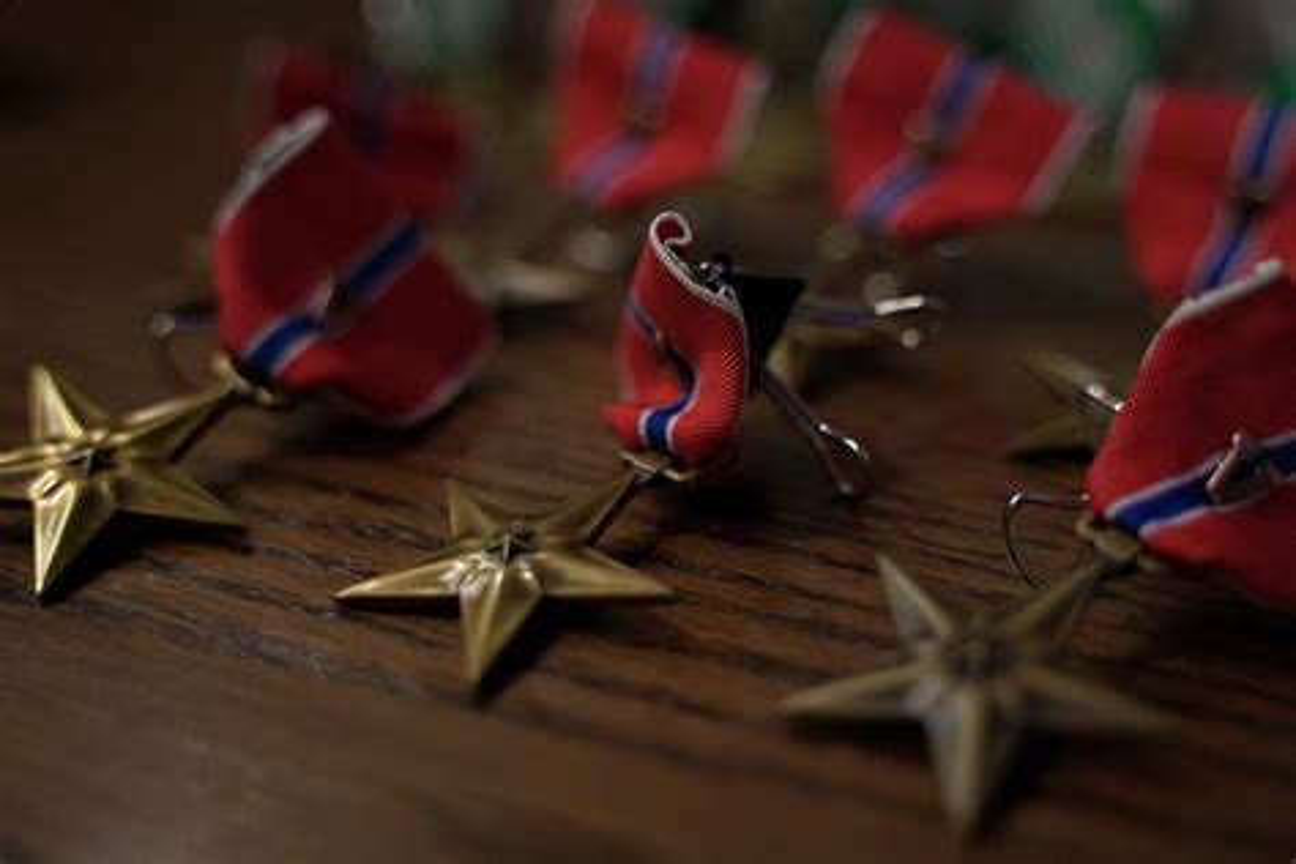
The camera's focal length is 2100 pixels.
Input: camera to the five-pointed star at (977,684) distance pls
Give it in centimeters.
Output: The depth is 19.7 cm.
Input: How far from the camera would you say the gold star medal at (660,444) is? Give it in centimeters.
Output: That's 22.7 cm.
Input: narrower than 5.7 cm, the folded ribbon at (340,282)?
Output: yep
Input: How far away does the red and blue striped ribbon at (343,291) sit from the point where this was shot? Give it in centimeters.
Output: 25.0 cm, roughly.
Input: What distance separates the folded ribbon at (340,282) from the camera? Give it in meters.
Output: Maybe 0.250 m.
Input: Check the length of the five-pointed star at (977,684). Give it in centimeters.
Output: It comes to about 3.5 cm.
